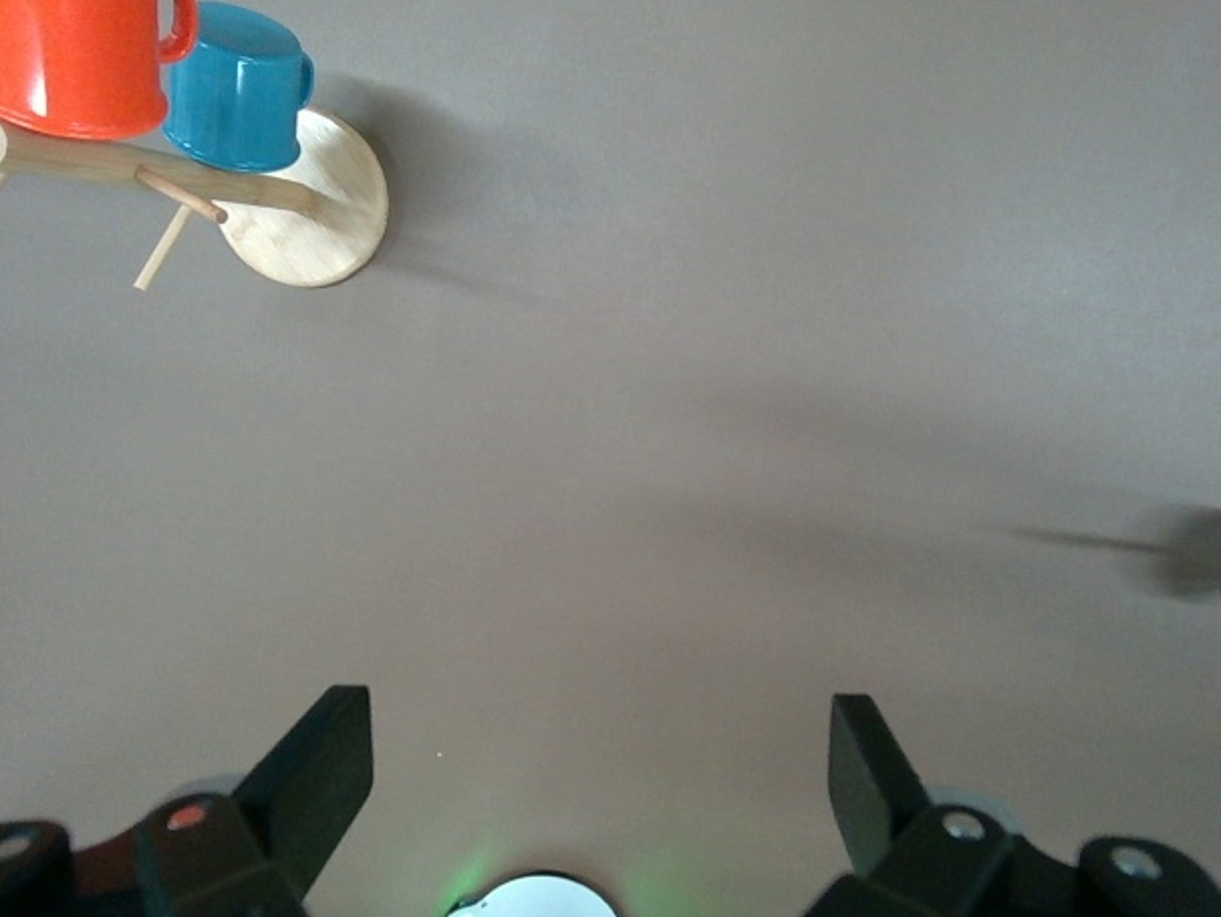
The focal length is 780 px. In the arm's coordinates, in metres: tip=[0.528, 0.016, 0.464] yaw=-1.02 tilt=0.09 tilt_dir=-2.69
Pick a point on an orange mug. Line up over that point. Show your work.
Orange mug: pixel (77, 41)
Going straight down, the gripper lands at: (643, 415)
Offset right in the image ≈ -0.213 m
Offset up in the image ≈ 0.196 m
Image right, in the arm's axes = (cos(yaw), sin(yaw)) = (cos(-1.02), sin(-1.02)) = (0.523, -0.852)
Image up, in the arm's axes = (-sin(yaw), cos(yaw)) = (0.852, 0.523)
Move = offset right × image right + offset up × image up = -0.213 × (0.523, -0.852) + 0.196 × (0.852, 0.523) = (0.056, 0.284) m
Target = tip + move = (0.528, 0.016) + (0.056, 0.284) = (0.584, 0.300) m
Distance to move = √(0.056² + 0.284²) = 0.289 m
Lined up before moving (within 0.02 m)? 0.289 ≥ 0.02, so no
